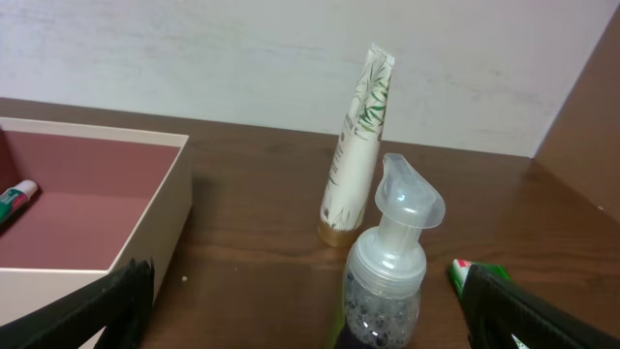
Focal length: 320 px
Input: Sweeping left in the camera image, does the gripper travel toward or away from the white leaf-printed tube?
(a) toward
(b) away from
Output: b
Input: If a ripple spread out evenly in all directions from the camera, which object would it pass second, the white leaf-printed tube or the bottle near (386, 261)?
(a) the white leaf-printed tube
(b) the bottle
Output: a
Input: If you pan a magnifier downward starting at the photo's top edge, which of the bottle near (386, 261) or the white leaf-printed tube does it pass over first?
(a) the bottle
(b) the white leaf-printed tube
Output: b
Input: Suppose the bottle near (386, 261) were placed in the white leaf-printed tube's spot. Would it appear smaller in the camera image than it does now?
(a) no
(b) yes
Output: b
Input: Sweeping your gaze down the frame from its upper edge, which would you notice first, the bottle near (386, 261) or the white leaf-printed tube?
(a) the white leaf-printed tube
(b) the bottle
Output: a
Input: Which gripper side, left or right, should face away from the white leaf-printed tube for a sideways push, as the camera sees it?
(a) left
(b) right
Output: a
